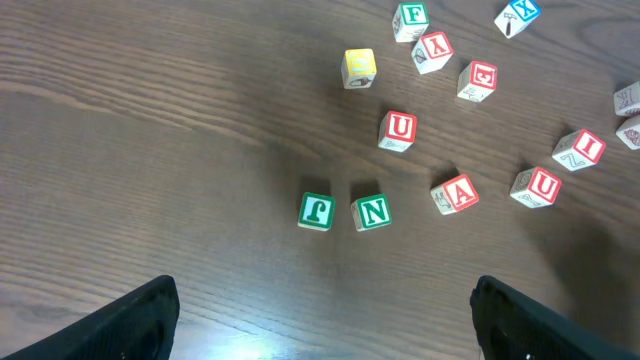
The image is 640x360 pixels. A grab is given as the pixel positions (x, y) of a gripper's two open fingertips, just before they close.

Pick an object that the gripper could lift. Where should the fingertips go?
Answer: [[343, 219], [392, 209]]

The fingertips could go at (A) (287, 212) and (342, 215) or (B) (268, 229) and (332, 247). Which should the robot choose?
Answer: A

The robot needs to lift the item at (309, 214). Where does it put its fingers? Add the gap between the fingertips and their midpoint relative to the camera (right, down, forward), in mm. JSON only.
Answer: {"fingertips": [[289, 208], [340, 219]], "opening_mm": 52, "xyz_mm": [-7, 33, 325]}

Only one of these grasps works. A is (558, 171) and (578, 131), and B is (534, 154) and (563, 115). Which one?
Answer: A

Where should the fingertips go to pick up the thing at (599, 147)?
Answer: [[566, 120], [575, 187]]

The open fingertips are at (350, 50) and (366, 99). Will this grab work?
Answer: Yes

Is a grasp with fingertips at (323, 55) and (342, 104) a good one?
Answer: No

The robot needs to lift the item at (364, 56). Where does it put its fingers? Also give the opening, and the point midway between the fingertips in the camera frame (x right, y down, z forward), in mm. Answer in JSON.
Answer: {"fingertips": [[333, 76], [378, 72]], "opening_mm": 52, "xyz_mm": [38, -119, 364]}

